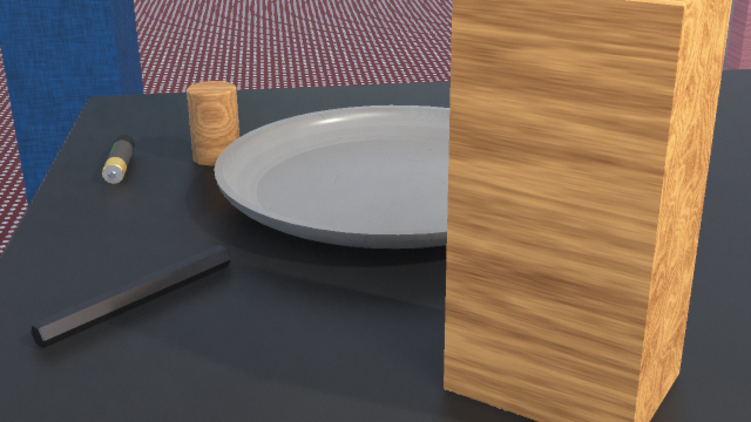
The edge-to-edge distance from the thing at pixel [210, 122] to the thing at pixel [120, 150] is 3.1 cm.
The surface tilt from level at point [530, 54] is 90°.
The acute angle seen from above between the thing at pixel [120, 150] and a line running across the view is 84°.
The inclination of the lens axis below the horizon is 24°.
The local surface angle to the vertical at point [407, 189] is 90°.
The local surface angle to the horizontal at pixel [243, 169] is 35°.
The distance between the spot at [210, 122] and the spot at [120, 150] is 4.8 cm.
